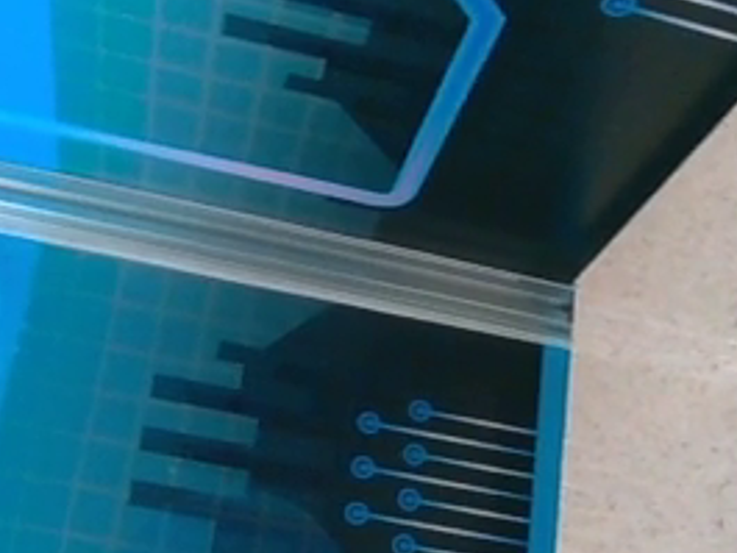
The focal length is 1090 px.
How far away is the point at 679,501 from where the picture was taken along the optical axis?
0.589m

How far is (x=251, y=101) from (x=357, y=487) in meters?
0.295

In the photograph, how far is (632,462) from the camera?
2.173 feet

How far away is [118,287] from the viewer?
84.9 centimetres

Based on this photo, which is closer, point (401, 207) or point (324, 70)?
point (324, 70)

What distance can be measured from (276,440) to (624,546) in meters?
0.288

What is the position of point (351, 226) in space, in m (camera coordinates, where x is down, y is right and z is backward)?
(-0.037, -0.014, -0.863)

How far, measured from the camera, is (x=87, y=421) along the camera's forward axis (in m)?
0.799

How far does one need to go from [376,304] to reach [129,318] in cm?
19.6

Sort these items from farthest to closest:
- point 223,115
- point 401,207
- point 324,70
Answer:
point 401,207
point 223,115
point 324,70

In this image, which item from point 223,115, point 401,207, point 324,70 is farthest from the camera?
point 401,207

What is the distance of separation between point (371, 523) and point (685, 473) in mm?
287

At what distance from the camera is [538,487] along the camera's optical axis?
840 millimetres

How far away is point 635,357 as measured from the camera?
699mm

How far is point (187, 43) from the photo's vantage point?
27.54 inches

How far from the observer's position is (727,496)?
54.4 centimetres

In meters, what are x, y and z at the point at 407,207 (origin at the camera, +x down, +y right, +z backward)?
(-0.050, 0.028, -0.829)

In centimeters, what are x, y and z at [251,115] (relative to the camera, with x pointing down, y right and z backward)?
(-10.7, -8.0, -75.3)

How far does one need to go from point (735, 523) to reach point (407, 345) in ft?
1.269

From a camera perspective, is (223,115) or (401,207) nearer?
(223,115)

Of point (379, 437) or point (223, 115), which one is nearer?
point (223, 115)

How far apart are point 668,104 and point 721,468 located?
0.795 feet

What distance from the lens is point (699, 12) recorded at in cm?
62.3
